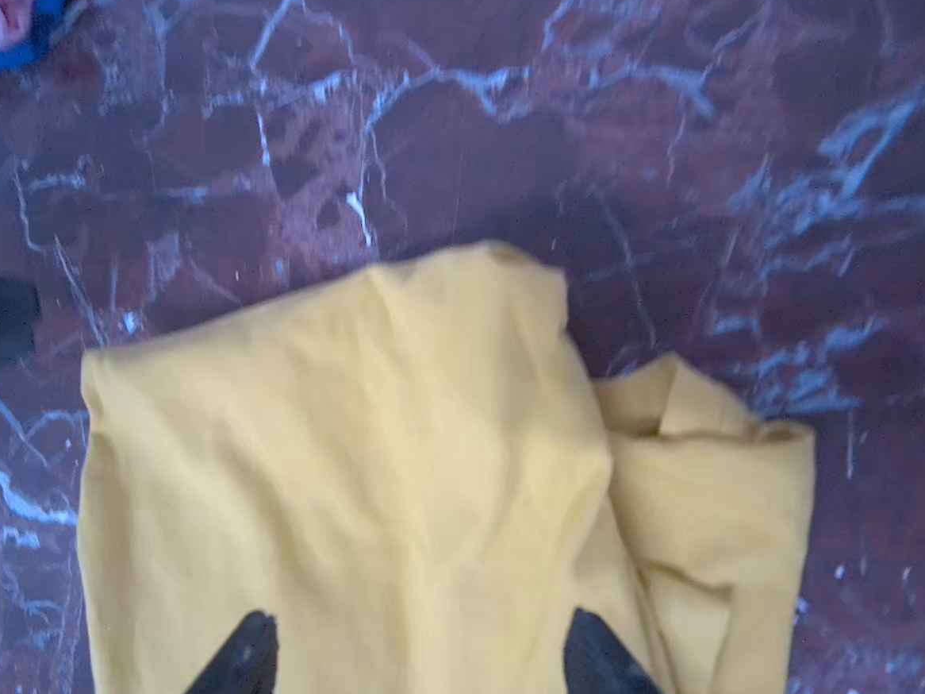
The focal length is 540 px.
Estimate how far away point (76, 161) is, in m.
0.35
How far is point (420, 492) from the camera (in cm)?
21.0
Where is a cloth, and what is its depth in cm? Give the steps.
Pixel: (362, 462)
Opposite edges: (79, 521), (808, 523)
Size in pixels = sqrt((808 - 79)^2 + (523 - 521)^2) = 729 px
True size ≈ 28.0 cm
Depth = focal length * true size / size in pixels = 540 * 28.0 / 729 = 20.7 cm
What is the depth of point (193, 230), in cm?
30.5
